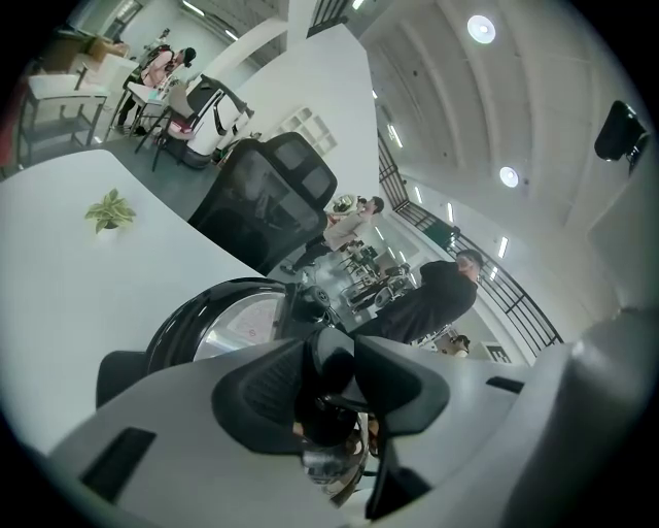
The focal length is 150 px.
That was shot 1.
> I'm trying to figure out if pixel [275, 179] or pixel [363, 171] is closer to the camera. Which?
pixel [275, 179]
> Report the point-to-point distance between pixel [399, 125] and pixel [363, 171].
about 3.84 meters
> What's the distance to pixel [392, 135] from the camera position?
about 4.96 meters
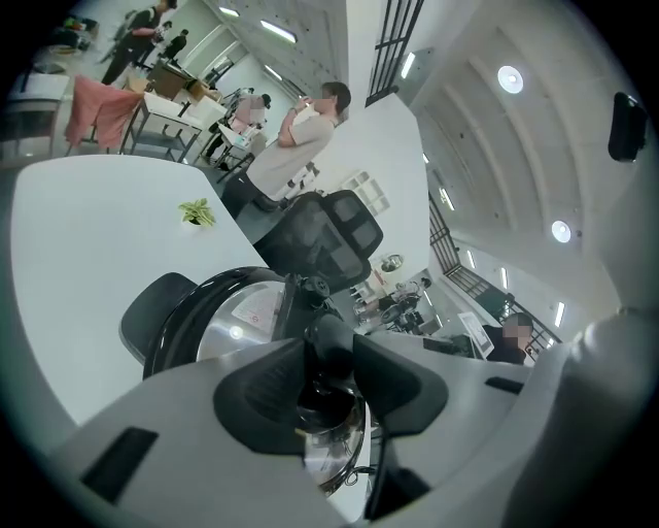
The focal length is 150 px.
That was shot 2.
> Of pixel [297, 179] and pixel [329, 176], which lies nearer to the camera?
pixel [297, 179]
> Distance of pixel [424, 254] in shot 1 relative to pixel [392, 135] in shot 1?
about 4.82 meters
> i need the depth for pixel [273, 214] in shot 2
about 2.81 meters
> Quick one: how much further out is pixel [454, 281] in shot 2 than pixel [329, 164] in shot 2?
about 1.85 meters
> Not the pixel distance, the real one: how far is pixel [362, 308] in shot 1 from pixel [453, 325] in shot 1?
about 3.32 meters
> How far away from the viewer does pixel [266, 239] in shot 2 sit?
about 0.78 meters
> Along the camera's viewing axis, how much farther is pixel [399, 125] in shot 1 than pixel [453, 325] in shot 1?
about 0.73 meters
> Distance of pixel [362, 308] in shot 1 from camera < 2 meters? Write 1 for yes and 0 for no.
0
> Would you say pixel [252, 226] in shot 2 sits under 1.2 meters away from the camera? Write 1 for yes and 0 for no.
0
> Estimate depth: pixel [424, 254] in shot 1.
about 5.04 meters
